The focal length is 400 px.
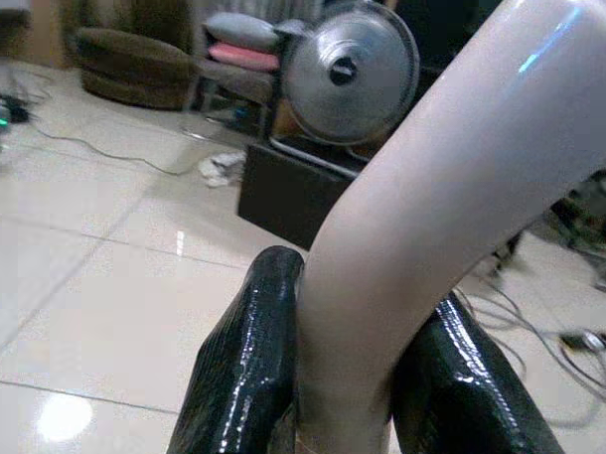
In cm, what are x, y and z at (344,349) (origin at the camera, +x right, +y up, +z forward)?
(0.7, -2.0, 6.4)

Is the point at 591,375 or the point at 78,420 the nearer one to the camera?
the point at 78,420

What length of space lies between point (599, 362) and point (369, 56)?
1.140 meters

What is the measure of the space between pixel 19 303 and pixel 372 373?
106.3 centimetres

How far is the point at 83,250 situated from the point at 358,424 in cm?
116.4

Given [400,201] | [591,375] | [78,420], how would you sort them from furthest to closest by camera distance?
[591,375] → [78,420] → [400,201]

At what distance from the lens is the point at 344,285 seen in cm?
6.1

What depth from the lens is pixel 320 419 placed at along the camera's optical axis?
7.3 cm

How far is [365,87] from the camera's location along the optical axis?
3.764 ft

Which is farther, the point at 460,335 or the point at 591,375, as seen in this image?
the point at 591,375

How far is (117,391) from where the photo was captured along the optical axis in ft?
2.578

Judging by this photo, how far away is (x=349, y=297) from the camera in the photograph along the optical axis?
6.1 cm

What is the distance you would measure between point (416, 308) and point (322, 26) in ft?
4.075

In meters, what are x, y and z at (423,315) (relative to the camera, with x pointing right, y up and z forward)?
(0.019, -0.014, 0.062)

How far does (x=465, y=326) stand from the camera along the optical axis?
0.063m

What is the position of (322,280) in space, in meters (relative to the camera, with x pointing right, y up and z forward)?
(0.003, -0.009, 0.064)

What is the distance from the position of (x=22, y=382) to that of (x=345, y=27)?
1143 millimetres

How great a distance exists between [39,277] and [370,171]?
111.8cm

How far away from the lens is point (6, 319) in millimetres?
860

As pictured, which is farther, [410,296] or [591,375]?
[591,375]

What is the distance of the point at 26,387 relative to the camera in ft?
2.476

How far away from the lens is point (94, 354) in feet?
2.749

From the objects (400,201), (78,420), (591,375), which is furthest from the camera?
(591,375)
